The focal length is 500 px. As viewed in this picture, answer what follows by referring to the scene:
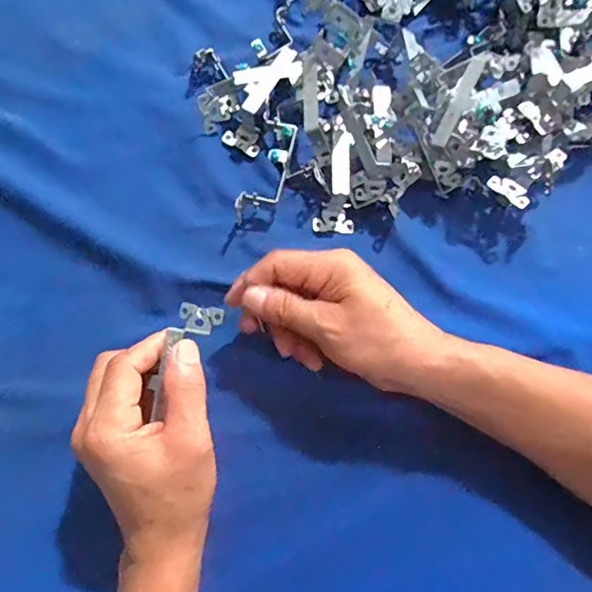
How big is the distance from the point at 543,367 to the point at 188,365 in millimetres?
227

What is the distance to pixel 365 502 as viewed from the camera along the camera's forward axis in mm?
507

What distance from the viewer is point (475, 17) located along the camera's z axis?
0.489m

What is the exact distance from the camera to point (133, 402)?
0.278 metres

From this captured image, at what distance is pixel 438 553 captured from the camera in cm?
48.9

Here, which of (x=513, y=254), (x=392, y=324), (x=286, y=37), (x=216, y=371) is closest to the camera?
(x=392, y=324)

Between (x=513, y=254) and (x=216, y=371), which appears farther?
(x=513, y=254)

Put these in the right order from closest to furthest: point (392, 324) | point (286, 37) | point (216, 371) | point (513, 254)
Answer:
1. point (392, 324)
2. point (216, 371)
3. point (513, 254)
4. point (286, 37)

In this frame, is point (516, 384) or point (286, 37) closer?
point (516, 384)

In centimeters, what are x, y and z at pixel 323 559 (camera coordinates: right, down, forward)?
(2.7, 26.1, 48.6)

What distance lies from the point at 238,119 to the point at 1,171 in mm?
197

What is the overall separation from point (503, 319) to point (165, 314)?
0.254m

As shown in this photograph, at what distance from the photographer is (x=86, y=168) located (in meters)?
0.407

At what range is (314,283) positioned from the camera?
325 millimetres

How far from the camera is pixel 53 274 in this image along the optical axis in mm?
377

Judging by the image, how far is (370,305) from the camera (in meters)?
0.313

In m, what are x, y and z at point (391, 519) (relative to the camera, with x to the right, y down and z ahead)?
(0.096, 0.226, 0.502)

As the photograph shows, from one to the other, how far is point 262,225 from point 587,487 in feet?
0.963

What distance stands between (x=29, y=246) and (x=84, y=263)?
4.7 centimetres

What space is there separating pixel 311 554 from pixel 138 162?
40.0 cm

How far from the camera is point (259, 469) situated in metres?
0.496

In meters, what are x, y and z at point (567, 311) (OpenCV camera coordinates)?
(0.208, 0.013, 0.399)
